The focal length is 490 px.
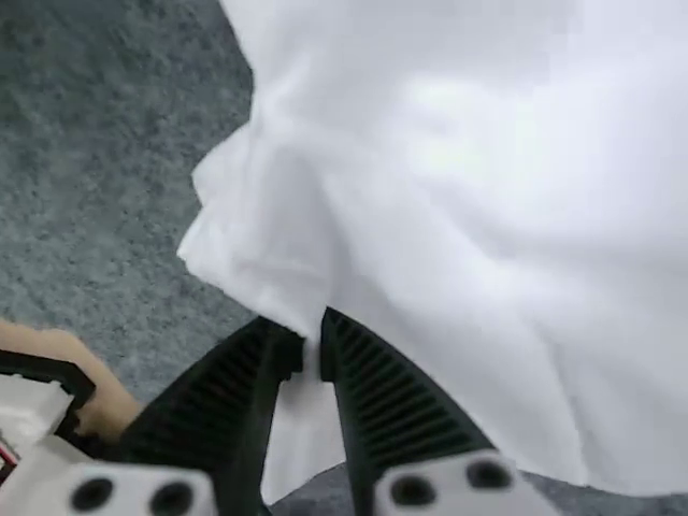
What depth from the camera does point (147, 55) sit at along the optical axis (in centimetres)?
11.0

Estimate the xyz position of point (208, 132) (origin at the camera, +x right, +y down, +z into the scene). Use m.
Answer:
(-0.031, -0.029, 0.118)

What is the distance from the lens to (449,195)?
11.2 cm

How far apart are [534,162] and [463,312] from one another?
4.2 centimetres

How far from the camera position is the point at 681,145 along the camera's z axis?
0.10 meters

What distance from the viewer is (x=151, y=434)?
0.09m

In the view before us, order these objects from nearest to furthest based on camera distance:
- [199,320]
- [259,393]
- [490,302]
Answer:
1. [259,393]
2. [490,302]
3. [199,320]

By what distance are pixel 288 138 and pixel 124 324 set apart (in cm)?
9.3

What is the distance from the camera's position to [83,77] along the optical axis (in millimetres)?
115

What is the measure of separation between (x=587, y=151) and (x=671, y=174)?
0.02 metres

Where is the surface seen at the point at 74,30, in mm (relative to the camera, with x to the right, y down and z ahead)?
(-59, -49, 109)

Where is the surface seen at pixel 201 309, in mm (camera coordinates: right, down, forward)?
(-42, 18, 151)

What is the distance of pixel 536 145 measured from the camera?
103 millimetres

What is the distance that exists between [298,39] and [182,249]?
6.9cm

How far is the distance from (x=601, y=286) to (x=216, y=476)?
95mm

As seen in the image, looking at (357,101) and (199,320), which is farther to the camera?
(199,320)

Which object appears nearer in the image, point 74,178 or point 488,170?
point 488,170

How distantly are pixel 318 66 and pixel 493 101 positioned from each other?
0.04 meters

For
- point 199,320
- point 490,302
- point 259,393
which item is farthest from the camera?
point 199,320

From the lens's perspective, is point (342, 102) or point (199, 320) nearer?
point (342, 102)

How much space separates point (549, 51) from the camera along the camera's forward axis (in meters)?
0.10

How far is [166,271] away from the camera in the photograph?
145 millimetres

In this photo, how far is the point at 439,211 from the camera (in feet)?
0.38
